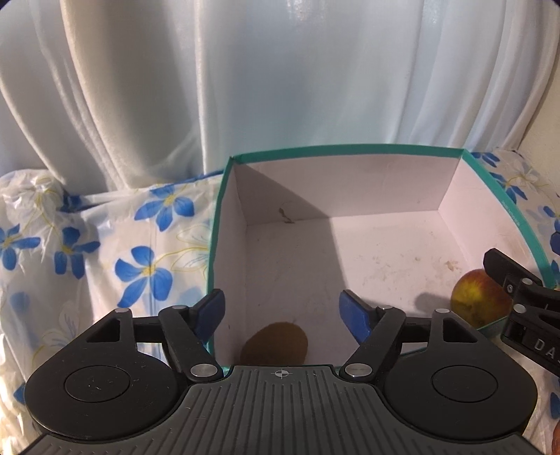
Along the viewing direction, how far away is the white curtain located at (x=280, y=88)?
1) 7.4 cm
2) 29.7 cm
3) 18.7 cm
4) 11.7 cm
2) 29.7 cm
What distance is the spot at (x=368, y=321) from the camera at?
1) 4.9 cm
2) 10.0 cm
2) 10.0 cm
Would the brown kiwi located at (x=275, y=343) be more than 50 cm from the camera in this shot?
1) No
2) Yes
1) No
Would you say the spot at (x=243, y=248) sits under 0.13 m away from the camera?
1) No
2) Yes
1) No
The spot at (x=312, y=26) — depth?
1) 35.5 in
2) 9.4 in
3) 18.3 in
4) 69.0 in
2) 9.4 in
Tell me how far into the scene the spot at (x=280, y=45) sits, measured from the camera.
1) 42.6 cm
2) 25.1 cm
2) 25.1 cm
